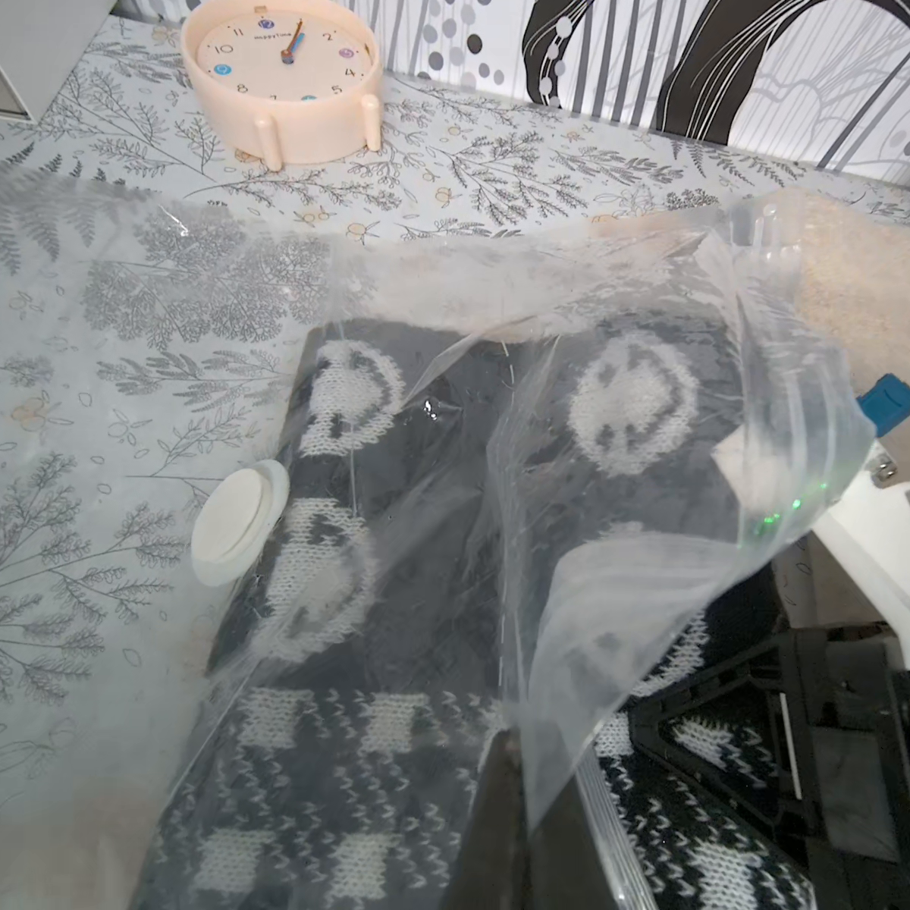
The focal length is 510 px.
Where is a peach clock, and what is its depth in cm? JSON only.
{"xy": [284, 64], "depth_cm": 34.3}
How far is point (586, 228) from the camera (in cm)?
37.0
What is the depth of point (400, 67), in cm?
43.3
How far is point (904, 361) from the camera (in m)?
0.309
